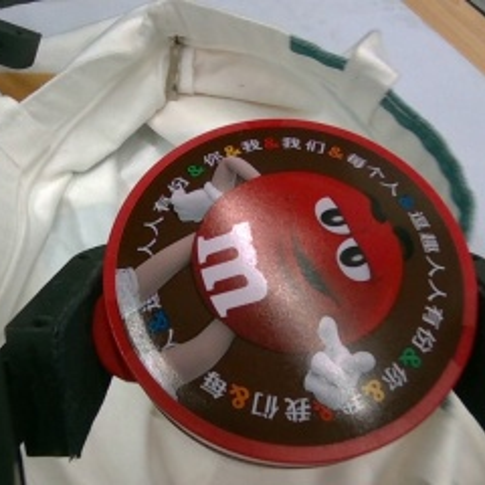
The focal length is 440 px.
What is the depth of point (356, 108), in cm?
22.2
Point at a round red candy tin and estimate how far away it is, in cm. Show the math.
Location: (287, 292)
Edges: (160, 163), (419, 422)
Size in the image = √((419 − 160)² + (422 − 163)²) = 366 px
Real size ≈ 6.4 cm
Distance from the camera = focal length × real size ÷ size in the image = 440 × 6.4 ÷ 366 = 7.7 cm
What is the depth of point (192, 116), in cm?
26.4
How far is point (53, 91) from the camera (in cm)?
24.5
